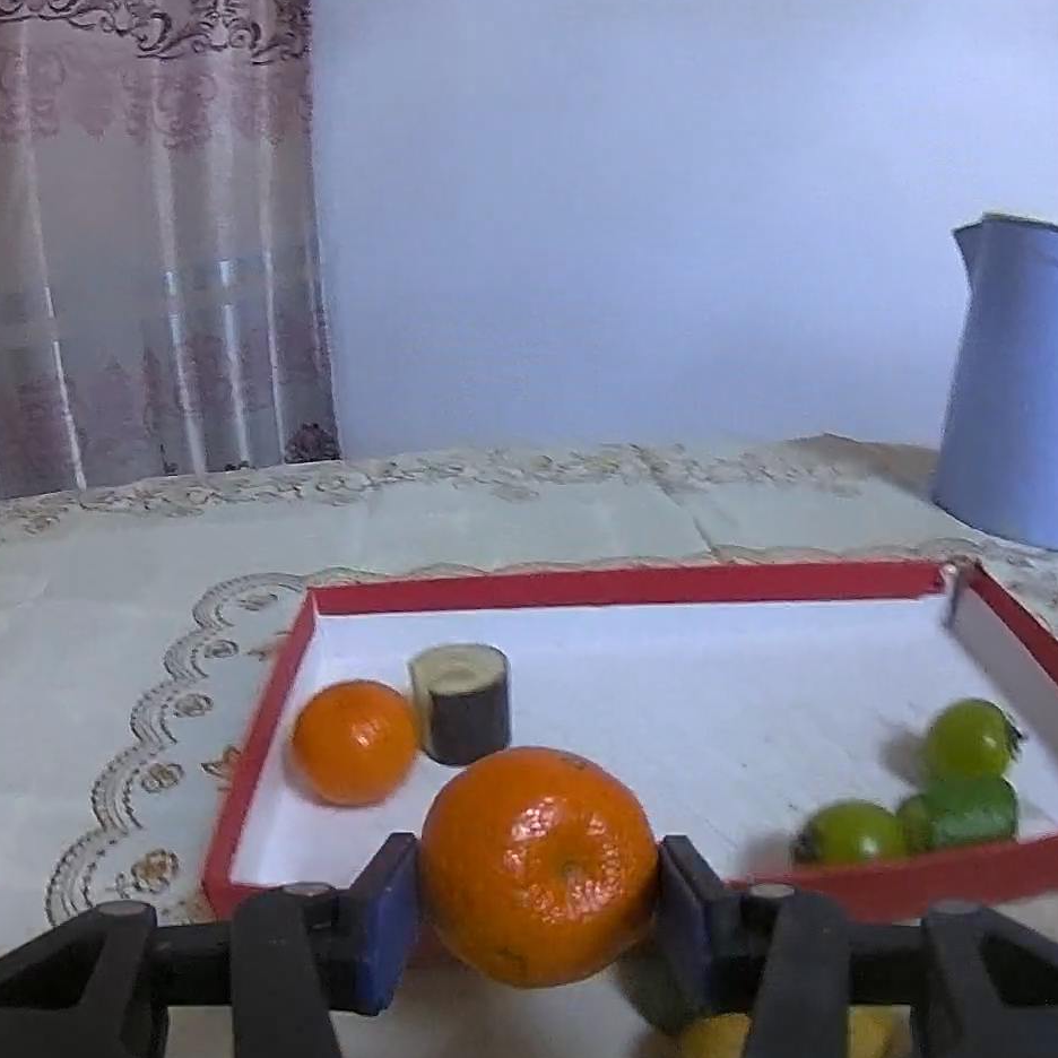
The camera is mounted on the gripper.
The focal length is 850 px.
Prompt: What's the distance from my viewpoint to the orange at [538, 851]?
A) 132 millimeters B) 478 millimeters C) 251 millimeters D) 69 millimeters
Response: A

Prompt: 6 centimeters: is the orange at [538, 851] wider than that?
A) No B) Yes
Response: A

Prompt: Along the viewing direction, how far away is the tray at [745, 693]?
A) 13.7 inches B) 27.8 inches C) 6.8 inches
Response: A

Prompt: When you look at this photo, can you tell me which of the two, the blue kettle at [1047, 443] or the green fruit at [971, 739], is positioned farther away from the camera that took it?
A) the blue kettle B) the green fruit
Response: A

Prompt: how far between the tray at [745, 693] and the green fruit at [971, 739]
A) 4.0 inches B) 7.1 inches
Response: A

